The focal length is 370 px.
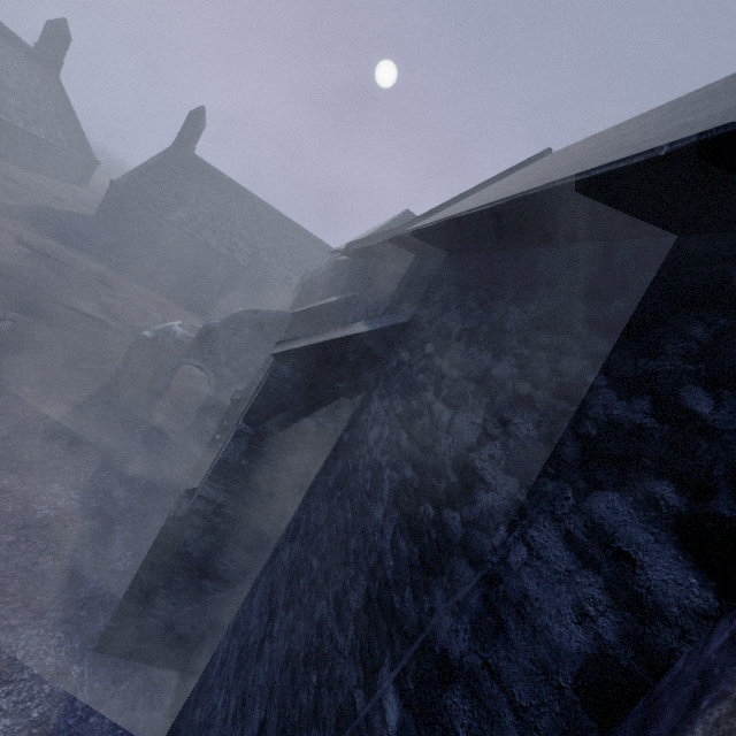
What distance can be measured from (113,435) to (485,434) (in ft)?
31.3

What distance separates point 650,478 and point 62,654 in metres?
6.84

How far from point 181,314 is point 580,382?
71.1 ft

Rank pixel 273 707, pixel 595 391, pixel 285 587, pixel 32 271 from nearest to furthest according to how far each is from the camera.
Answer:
pixel 595 391
pixel 273 707
pixel 285 587
pixel 32 271

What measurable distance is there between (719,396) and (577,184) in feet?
3.55

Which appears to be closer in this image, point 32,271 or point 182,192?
point 32,271

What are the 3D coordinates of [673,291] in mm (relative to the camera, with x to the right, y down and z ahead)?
(1342, -336, 1617)

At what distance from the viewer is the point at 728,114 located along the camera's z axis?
354 cm

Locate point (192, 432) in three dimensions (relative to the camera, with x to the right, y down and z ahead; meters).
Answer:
(-5.13, 1.90, 10.77)

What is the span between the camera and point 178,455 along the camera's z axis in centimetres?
951

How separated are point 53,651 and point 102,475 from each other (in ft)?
11.5

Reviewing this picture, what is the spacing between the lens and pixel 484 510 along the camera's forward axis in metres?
1.92

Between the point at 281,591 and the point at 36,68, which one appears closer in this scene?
the point at 281,591

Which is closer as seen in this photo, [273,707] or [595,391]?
[595,391]

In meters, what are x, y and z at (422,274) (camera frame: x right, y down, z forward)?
(0.73, -1.25, 4.89)

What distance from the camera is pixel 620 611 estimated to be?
1.20 m

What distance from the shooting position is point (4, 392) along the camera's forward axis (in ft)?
26.4

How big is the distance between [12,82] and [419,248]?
143ft

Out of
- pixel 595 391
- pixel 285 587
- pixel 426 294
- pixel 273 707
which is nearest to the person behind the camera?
pixel 595 391

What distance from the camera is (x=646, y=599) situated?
3.80 ft

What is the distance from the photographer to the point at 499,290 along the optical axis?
2928mm

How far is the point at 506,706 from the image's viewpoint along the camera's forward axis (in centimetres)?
135

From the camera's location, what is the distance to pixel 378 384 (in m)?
4.21
